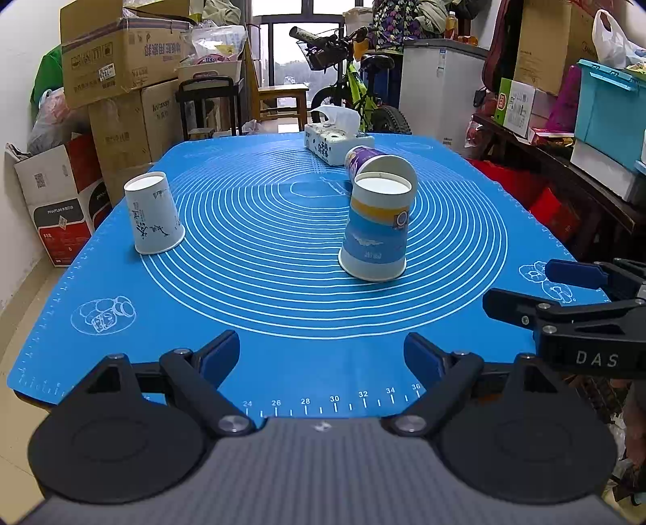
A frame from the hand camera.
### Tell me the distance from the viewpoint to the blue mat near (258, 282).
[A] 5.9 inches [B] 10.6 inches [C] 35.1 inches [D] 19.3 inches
[B] 10.6 inches

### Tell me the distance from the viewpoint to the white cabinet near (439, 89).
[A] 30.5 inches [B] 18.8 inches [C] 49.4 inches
[C] 49.4 inches

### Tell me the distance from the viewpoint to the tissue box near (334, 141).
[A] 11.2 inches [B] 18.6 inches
[B] 18.6 inches

